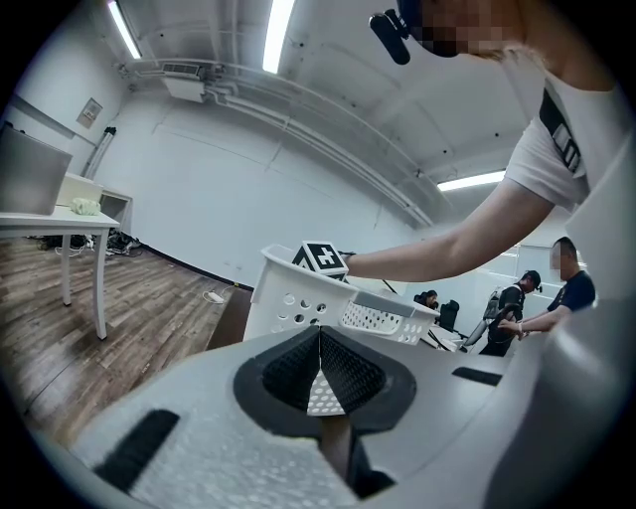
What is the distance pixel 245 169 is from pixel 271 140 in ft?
2.475

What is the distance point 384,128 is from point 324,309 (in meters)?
3.630

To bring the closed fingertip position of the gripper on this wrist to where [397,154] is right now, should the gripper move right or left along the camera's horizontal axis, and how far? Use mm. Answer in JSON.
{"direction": "right", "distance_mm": 1701}

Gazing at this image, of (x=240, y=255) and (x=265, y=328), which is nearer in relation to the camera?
(x=265, y=328)

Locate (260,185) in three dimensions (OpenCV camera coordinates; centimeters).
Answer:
(-97.2, -116.9, 236.6)

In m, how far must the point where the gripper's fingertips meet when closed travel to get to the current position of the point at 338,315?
0.023

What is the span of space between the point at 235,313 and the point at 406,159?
154.03 inches

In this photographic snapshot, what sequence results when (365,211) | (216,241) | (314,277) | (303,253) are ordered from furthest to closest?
(365,211) → (216,241) → (303,253) → (314,277)

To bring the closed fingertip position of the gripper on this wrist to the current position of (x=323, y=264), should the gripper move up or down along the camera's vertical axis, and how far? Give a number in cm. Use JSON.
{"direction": "up", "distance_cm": 3.7}

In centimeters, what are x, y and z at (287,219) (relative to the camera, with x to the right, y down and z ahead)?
(-52.1, -59.7, 257.4)

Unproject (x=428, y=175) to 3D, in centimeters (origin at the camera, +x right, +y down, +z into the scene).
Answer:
(246.4, -171.8, 264.1)

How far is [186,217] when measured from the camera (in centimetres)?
199.5

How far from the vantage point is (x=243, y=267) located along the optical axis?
241.2 cm

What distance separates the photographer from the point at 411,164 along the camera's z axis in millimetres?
2741

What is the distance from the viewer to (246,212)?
2338 mm

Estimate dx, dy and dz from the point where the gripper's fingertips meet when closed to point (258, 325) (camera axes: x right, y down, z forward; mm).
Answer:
(-62, 14, 15)

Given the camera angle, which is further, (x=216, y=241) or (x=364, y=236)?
(x=364, y=236)

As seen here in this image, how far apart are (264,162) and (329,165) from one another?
1.248m

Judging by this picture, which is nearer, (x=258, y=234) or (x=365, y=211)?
(x=258, y=234)

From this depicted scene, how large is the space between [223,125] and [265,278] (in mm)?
3459

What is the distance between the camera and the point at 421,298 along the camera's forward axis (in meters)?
2.476

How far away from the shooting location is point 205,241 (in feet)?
7.060

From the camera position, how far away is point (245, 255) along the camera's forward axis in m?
2.404

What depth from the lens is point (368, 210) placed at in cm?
311.0

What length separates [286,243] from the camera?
2608 millimetres

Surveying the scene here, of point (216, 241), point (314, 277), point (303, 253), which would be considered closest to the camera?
point (314, 277)

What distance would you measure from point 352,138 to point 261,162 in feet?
6.144
